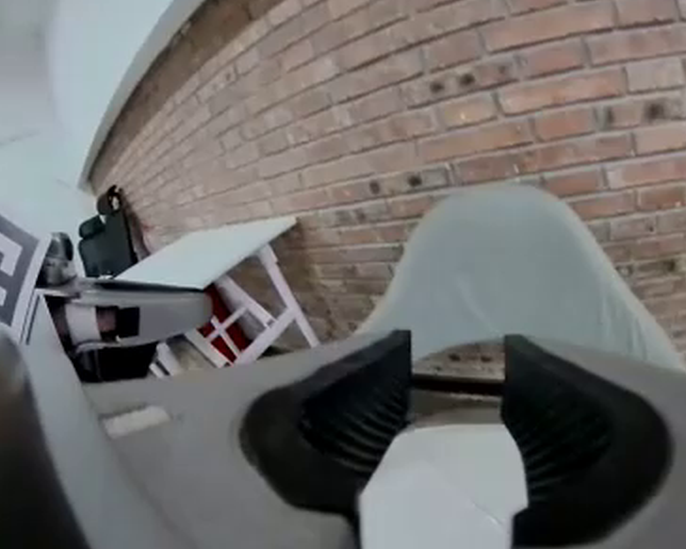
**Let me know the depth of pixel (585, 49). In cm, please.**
24.8

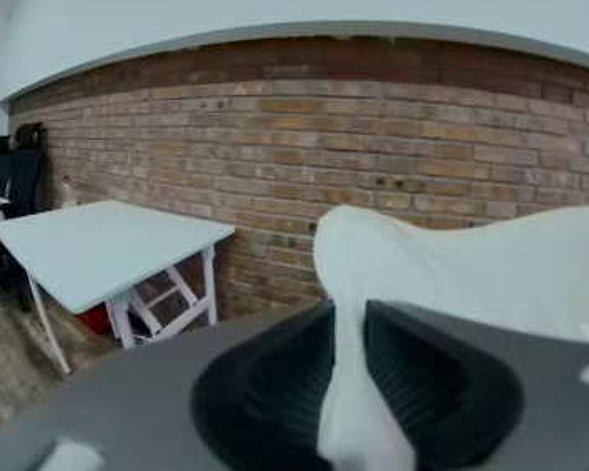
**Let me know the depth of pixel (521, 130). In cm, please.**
53.1

